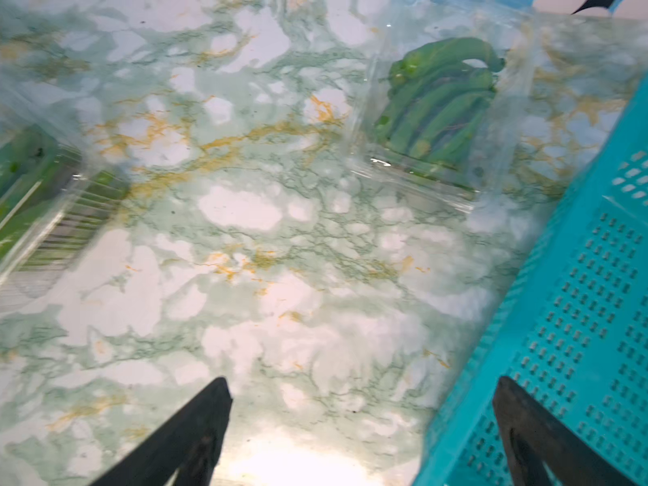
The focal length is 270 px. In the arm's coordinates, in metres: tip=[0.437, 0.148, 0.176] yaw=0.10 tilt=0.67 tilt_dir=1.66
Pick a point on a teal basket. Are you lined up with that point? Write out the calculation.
Teal basket: pixel (608, 331)
Where the gripper would land if lowered vertically: (351, 336)
Error right in the picture ≈ 0.233 m
Error up in the picture ≈ 0.006 m
Picture right, in the arm's axes = (cos(yaw), sin(yaw)) = (cos(0.10), sin(0.10)) = (0.995, 0.100)
Picture up, in the arm's axes = (-sin(yaw), cos(yaw)) = (-0.100, 0.995)
Move = error right × picture right + error up × picture up = 0.233 × (0.995, 0.100) + 0.006 × (-0.100, 0.995) = (0.231, 0.029) m
Goal = tip + move = (0.437, 0.148) + (0.231, 0.029) = (0.668, 0.177) m
Length of the move = √(0.231² + 0.029²) = 0.233 m
Lined up (within 0.02 m)? 0.233 ≥ 0.02, so no
